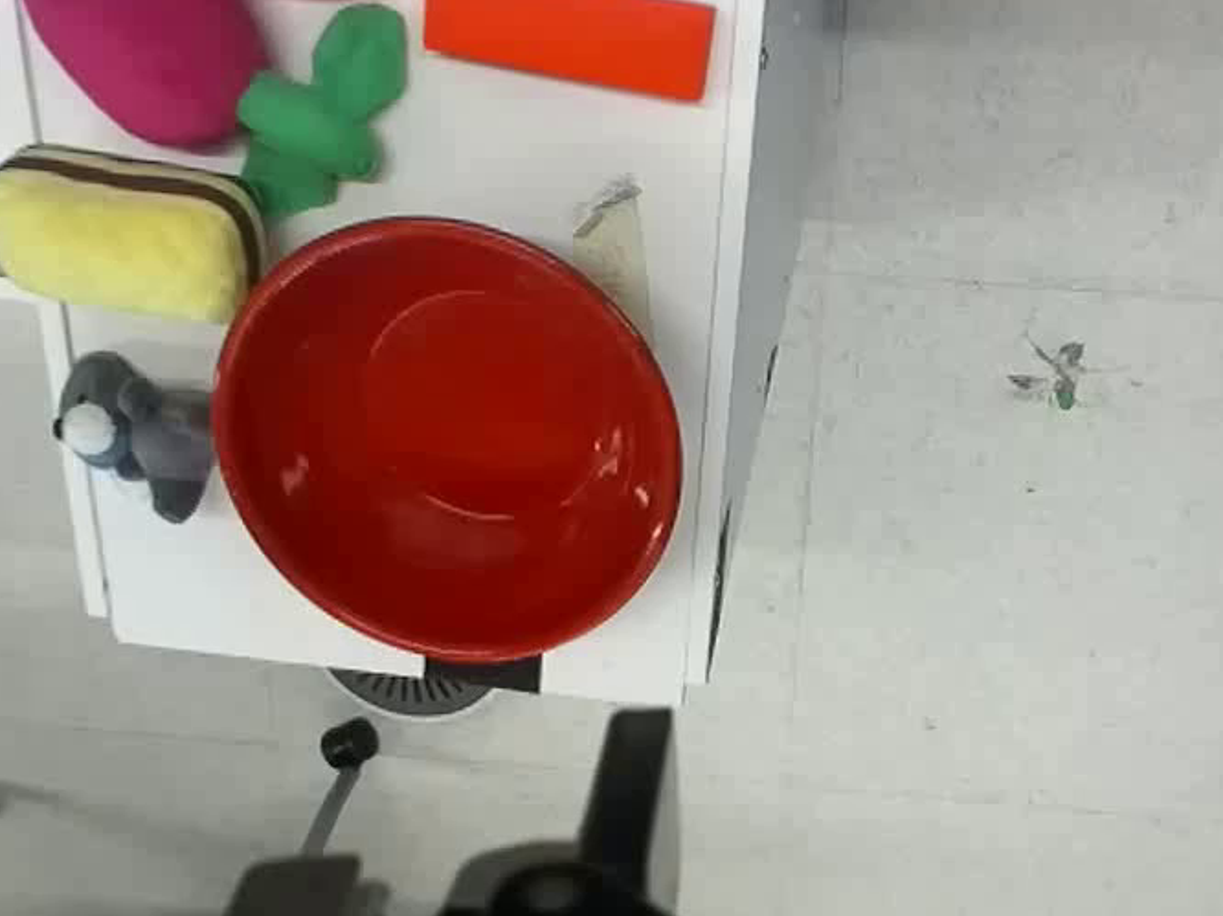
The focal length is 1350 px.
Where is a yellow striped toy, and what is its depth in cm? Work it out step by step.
Location: (120, 237)
Opposite edges: (87, 306), (112, 155)
Span in pixels = sqrt((112 - 87)^2 + (306 - 155)^2) = 153 px
True span ≈ 5.0 cm
Distance = focal length * true span / span in pixels = 1350 * 5.0 / 153 = 44.1 cm
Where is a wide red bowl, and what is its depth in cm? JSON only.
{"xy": [450, 439], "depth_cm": 50.3}
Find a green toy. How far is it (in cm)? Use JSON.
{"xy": [313, 127], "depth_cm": 43.5}
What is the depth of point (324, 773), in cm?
162.7
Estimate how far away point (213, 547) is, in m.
0.53
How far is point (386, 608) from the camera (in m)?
0.49
